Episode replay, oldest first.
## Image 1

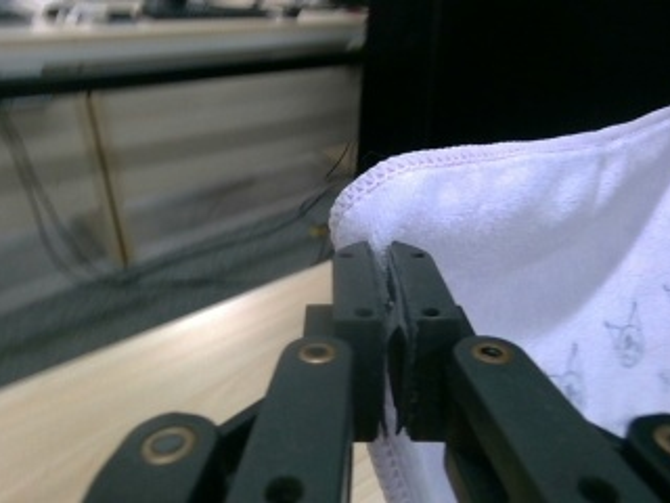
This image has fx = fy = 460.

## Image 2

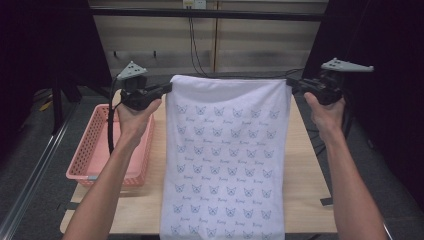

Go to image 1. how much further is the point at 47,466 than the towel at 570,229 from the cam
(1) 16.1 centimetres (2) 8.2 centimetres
(1) 16.1 centimetres
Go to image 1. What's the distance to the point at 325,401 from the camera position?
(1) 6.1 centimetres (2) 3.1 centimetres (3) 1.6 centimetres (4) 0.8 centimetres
(1) 6.1 centimetres
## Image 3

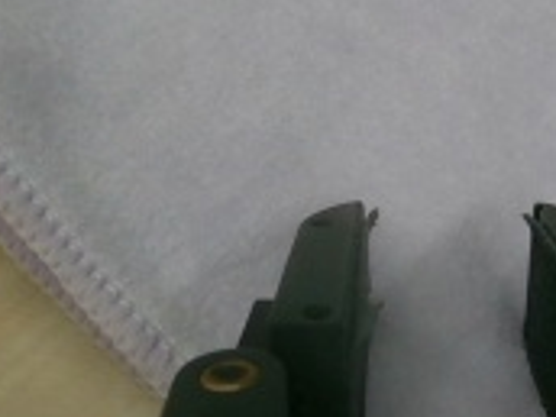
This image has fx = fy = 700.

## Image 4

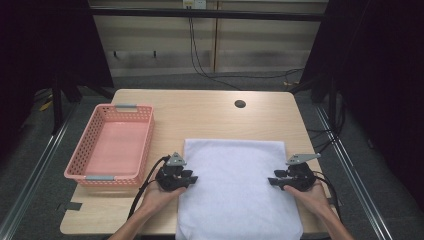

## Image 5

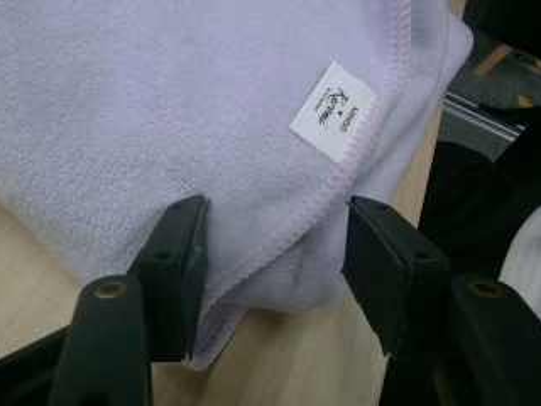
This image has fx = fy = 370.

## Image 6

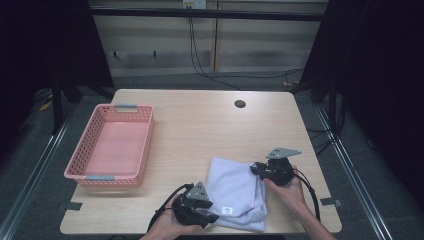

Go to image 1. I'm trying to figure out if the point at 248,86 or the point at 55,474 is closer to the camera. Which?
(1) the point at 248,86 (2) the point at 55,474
(2) the point at 55,474
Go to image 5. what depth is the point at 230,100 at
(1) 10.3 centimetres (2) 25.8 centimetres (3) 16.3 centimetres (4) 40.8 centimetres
(1) 10.3 centimetres
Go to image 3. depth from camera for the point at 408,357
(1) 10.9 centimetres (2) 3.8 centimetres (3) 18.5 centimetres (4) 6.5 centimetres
(1) 10.9 centimetres
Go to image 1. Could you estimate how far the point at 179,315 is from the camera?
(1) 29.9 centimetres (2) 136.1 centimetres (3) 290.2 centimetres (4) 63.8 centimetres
(2) 136.1 centimetres
